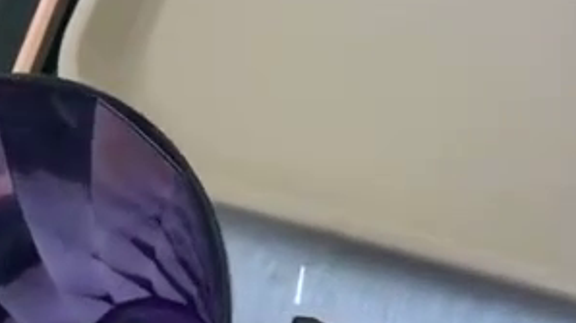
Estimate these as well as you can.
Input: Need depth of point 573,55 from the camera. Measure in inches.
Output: Somewhere near 12.4 inches.
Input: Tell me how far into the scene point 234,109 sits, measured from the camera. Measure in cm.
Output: Close to 31.8 centimetres.
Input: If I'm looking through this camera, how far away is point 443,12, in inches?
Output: Close to 12.8 inches.
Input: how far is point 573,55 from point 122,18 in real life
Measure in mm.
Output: Approximately 215 millimetres.
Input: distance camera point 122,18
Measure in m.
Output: It's 0.332 metres away.
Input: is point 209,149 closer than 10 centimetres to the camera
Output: No
